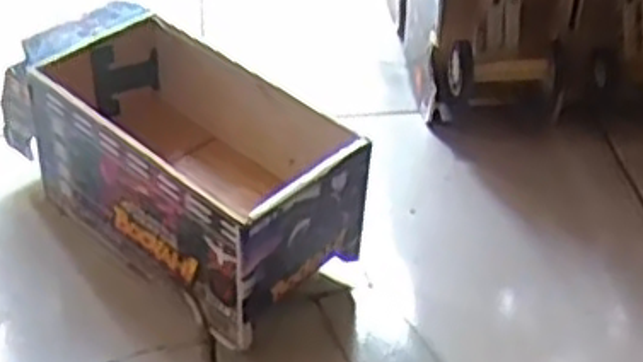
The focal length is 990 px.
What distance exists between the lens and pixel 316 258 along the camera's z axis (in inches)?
29.56

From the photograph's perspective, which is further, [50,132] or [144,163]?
[50,132]

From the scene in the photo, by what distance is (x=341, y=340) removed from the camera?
773 mm

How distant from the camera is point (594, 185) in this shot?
0.930 m

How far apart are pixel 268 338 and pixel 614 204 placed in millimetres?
366

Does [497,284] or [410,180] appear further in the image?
[410,180]

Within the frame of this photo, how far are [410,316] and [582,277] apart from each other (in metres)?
0.158

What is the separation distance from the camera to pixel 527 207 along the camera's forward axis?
3.030ft

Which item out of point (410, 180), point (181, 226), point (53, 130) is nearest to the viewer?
point (181, 226)

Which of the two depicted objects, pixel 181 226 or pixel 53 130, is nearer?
pixel 181 226

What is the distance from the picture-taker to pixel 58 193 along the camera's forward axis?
0.839 meters

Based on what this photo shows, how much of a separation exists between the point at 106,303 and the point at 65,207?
0.317 ft

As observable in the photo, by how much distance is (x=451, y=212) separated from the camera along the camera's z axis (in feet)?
2.921

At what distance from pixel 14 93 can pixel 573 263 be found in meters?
0.507

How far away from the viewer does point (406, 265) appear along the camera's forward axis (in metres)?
0.825

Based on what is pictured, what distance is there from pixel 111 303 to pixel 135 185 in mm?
119

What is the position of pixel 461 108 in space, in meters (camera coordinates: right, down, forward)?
(0.134, -0.070, 0.948)

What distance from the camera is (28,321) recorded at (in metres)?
0.777

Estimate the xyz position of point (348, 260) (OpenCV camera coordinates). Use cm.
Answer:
(2.3, 6.7, 83.0)

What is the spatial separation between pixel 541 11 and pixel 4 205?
0.529 meters

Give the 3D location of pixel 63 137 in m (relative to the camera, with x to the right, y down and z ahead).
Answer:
(-0.203, -0.034, 0.782)

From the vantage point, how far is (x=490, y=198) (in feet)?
3.028

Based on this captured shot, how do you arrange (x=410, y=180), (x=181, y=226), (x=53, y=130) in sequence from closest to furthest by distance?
(x=181, y=226), (x=53, y=130), (x=410, y=180)
